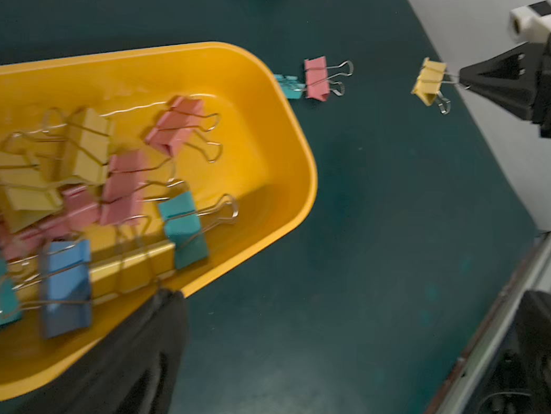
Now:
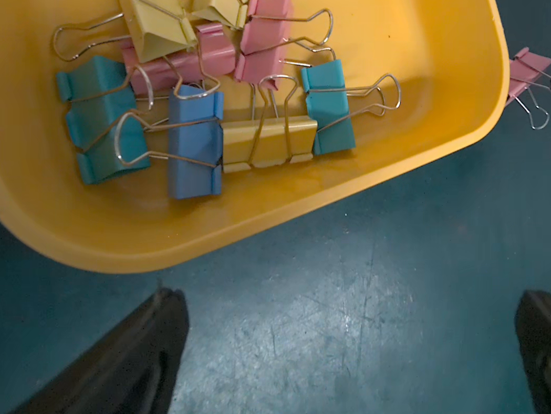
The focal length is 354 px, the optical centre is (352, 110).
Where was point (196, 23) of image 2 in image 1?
[61, 189]
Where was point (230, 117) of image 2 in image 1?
[96, 257]
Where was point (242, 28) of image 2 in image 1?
[104, 183]
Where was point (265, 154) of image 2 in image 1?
[130, 281]
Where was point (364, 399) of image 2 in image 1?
out of view
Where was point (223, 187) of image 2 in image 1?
[93, 318]
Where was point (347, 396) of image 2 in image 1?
out of view
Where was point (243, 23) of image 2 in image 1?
[104, 179]
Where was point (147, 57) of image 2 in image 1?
[18, 227]
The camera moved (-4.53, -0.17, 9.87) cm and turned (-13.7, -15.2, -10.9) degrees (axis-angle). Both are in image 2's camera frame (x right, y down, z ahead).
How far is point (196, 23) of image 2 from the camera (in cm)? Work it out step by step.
In image 1: (61, 189)
Lens distortion: small, but non-square pixels can throw off triangulation
Depth by eye ≈ 19.6 cm
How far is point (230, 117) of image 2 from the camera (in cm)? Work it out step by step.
In image 1: (96, 257)
Lens distortion: small, but non-square pixels can throw off triangulation
Depth by eye ≈ 19.5 cm
